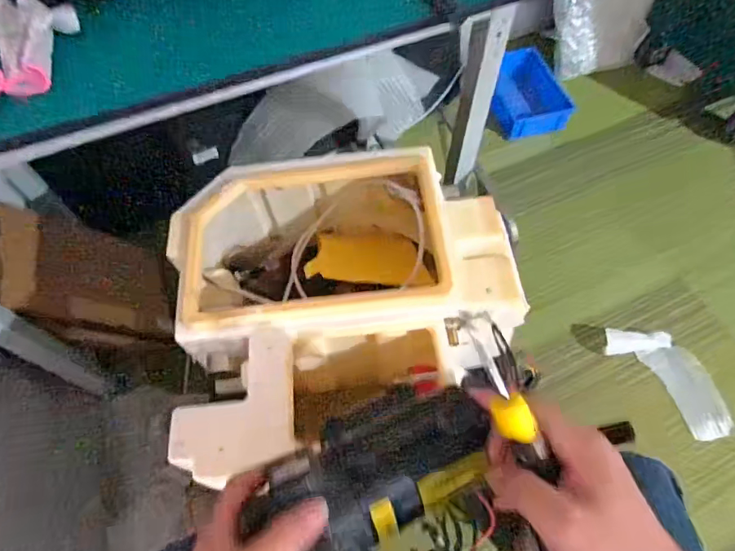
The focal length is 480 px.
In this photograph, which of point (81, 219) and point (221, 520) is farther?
point (81, 219)

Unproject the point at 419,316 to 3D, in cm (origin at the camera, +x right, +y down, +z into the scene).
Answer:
(5.7, 4.5, 52.2)

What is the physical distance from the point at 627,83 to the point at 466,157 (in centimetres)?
123.2

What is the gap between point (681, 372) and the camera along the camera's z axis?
1.063 meters

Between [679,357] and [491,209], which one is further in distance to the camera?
[679,357]

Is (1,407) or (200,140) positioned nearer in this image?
(1,407)

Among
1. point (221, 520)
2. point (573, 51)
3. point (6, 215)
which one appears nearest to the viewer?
point (221, 520)

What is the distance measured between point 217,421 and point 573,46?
1558 millimetres

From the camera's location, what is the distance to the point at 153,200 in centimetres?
128.2

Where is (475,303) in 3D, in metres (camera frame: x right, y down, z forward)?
(0.120, 0.031, 0.527)

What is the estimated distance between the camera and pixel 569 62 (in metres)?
1.522

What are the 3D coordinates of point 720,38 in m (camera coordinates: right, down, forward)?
(1.005, -0.674, 1.354)

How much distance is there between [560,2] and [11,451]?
1726mm

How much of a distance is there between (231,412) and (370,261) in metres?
0.358

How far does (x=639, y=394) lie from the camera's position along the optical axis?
113.3 cm

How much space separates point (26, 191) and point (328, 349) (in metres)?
0.935

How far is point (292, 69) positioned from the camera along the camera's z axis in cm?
60.0

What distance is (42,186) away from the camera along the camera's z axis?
3.644 ft

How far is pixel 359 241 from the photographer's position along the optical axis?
76.4 cm

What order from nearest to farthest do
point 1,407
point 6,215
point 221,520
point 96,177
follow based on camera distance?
point 221,520 → point 1,407 → point 6,215 → point 96,177

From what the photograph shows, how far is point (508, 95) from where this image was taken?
1.489m

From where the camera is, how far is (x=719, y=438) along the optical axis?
105.4cm

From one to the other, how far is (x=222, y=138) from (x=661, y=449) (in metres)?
1.350
